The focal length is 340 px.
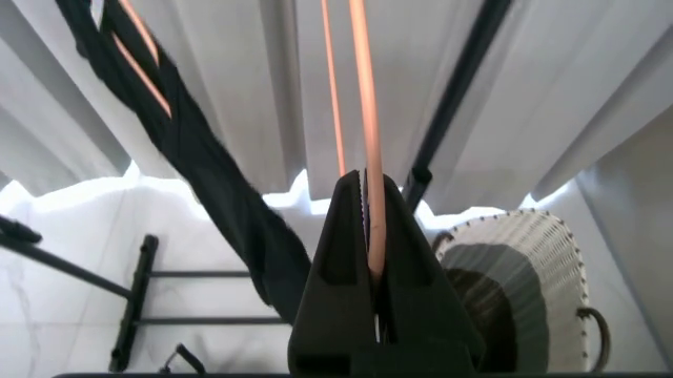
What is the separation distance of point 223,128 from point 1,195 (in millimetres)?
885

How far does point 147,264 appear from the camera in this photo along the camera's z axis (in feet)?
3.540

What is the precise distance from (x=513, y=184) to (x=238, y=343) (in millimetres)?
975

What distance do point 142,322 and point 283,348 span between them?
1.411 feet

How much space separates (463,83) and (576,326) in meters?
0.579

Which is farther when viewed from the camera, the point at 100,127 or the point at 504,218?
the point at 100,127

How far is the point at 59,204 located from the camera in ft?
3.813

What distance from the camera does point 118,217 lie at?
116.0 cm

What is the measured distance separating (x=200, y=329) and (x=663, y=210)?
4.819ft

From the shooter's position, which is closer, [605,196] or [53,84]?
[53,84]

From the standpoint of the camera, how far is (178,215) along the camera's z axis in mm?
1173

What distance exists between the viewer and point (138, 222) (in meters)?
1.157

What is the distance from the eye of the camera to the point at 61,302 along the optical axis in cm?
101.7

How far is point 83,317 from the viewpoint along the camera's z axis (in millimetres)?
1002

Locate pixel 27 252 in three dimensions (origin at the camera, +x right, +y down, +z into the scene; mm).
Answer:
(-599, 124, 646)

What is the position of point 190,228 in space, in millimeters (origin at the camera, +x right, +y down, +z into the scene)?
(-495, 135, 1158)

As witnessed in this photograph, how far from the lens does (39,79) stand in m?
0.847

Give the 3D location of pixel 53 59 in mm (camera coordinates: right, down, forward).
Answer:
(-710, -328, 836)

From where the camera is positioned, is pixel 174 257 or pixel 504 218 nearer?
pixel 504 218

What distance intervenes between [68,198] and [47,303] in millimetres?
360

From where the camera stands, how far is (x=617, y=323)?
1.083 metres
